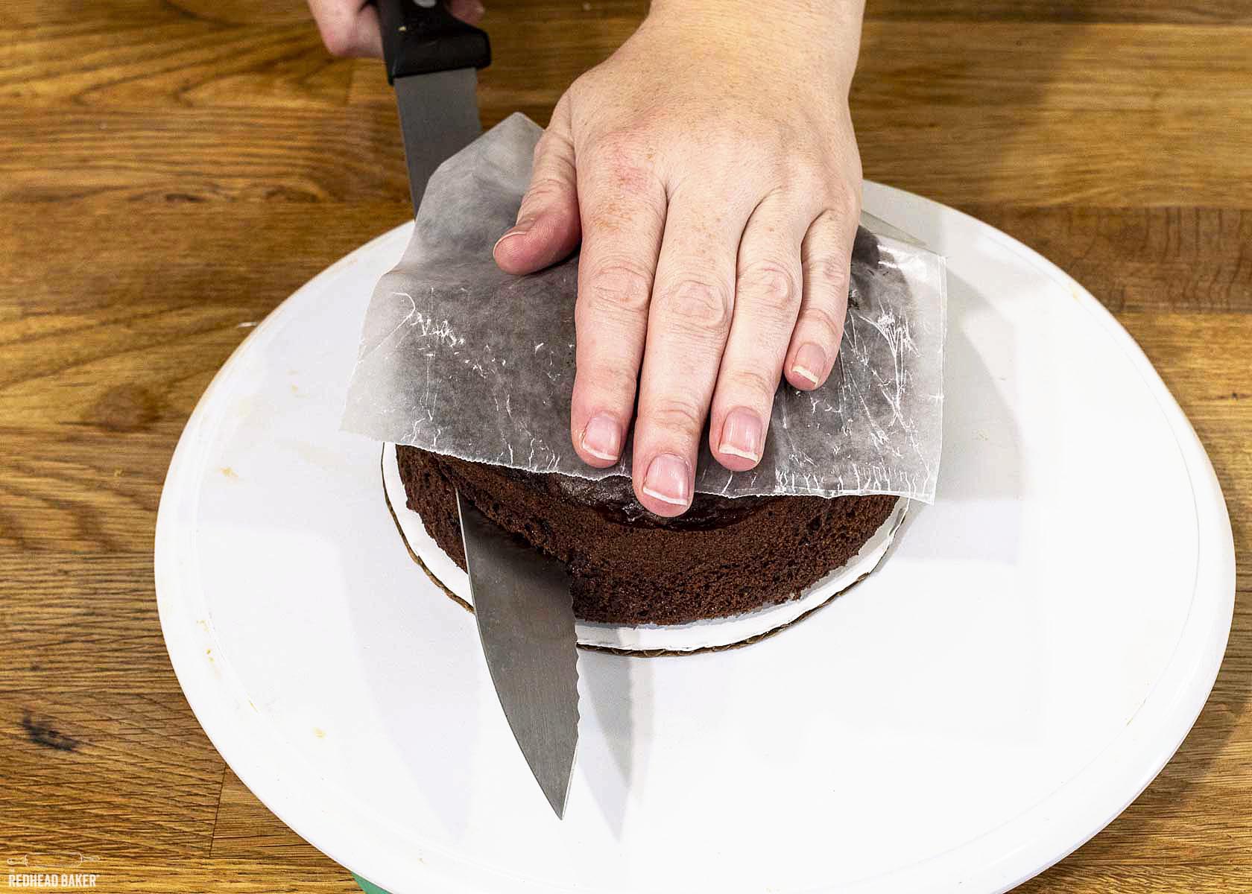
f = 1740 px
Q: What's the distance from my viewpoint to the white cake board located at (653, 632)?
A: 500 mm.
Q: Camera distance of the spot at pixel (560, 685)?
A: 463 mm.
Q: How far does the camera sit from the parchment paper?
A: 476 mm.
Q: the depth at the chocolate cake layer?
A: 475 mm.
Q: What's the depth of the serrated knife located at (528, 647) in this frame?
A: 468 mm.
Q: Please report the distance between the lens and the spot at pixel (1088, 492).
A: 529 mm.
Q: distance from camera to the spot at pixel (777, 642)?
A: 501 mm.
